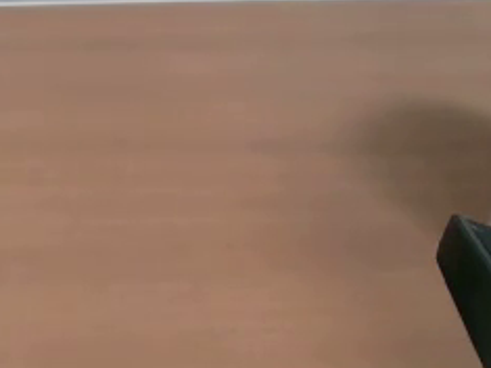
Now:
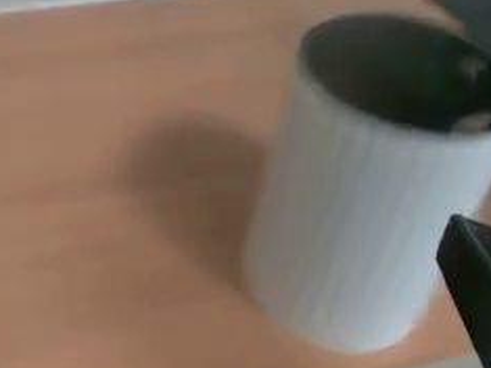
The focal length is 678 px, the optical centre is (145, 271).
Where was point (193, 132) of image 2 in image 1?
[435, 113]
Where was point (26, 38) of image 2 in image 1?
[260, 25]
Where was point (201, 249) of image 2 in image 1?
[437, 217]
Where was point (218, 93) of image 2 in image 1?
[466, 82]
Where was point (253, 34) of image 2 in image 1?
out of view
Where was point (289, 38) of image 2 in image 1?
out of view
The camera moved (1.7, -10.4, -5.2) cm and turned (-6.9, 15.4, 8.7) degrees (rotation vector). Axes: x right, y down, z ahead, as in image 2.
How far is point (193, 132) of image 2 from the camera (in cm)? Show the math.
Match in image 1: (435, 113)
Lens distortion: small
Without the rotation = (435, 113) rotated by (6.9, -15.4, -8.7) degrees = (213, 10)
Shift in y = 10 - 132 = -122 px
Pixels from centre = 10 - 271 = -261 px
Depth = (focal length * move down - pixels from centre * move ahead) / shift = (678 * (-10.4) - (-261) * (-5.2)) / (-122) = (-7051.2 - 1357.2) / (-122) = -8408.4 / (-122) = 68.9 cm
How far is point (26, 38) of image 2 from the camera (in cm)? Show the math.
Match in image 1: (260, 25)
Lens distortion: small
Without the rotation = (260, 25) rotated by (6.9, -15.4, -8.7) degrees = (31, -73)
Shift in y = -73 - 38 = -111 px
Pixels from centre = -73 - 271 = -344 px
Depth = (focal length * move down - pixels from centre * move ahead) / shift = (678 * (-10.4) - (-344) * (-5.2)) / (-111) = (-7051.2 - 1788.8) / (-111) = -8840 / (-111) = 79.6 cm
